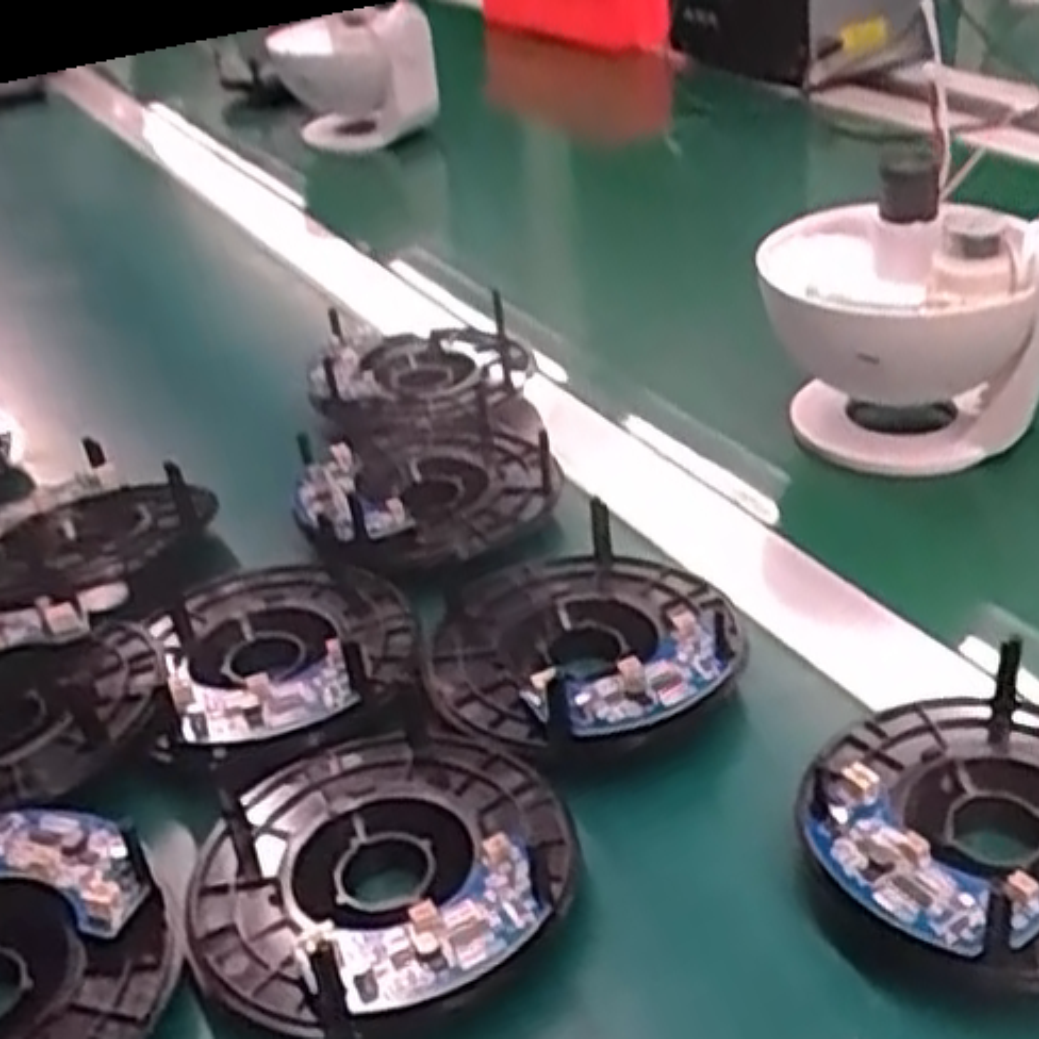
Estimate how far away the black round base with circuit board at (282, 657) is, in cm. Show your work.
Edge pixels: (166, 682), (415, 619)
Actual size ≈ 8.5 cm
Size in the image = √((415 - 166)² + (682 - 619)²) = 257 px
Focal length ≈ 1340 px
Distance = focal length × actual size / size in the image = 1340 × 8.5 / 257 = 44.3 cm
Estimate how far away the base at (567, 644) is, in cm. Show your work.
Edge pixels: (456, 729), (685, 569)
Actual size ≈ 9.0 cm
Size in the image = √((685 - 456)² + (729 - 569)²) = 279 px
Distance = focal length × actual size / size in the image = 1340 × 9.0 / 279 = 43.2 cm
